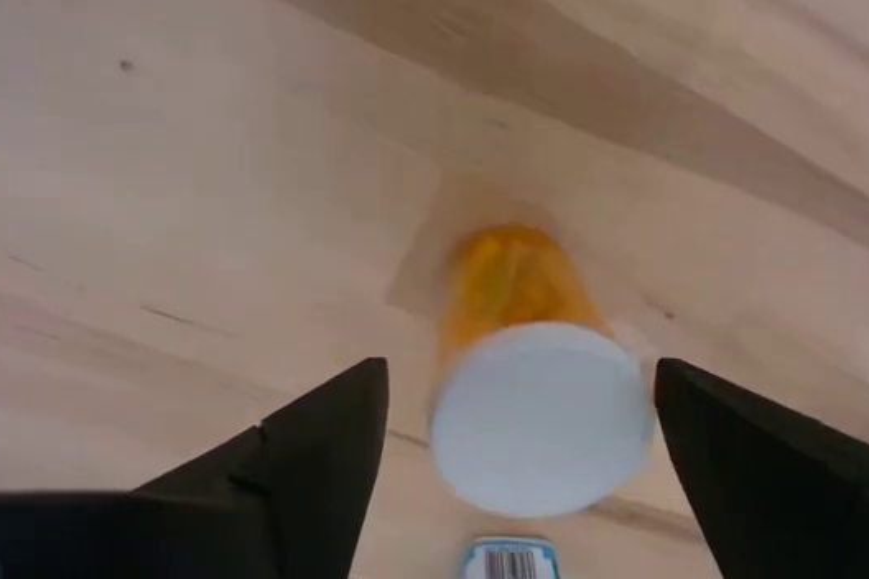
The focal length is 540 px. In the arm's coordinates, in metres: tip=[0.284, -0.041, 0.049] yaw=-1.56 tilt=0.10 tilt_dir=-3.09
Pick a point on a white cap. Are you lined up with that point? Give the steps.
White cap: pixel (542, 420)
Going straight down, the gripper lands at: (529, 375)
Error right in the image ≈ 0.002 m
Error up in the image ≈ -0.005 m
Image right, in the arm's axes = (cos(yaw), sin(yaw)) = (cos(-1.56), sin(-1.56)) = (0.011, -1.000)
Image up, in the arm's axes = (-sin(yaw), cos(yaw)) = (1.000, 0.011)
Move = error right * image right + error up * image up = 0.002 * (0.011, -1.000) + (-0.005) * (1.000, 0.011) = (-0.005, -0.002) m
New position = tip + move = (0.284, -0.041) + (-0.005, -0.002) = (0.279, -0.043) m
Distance to move = sqrt((-0.005)^2 + (-0.002)^2) = 0.005 m
Lined up (within 0.02 m)? 0.005 < 0.02, so yes
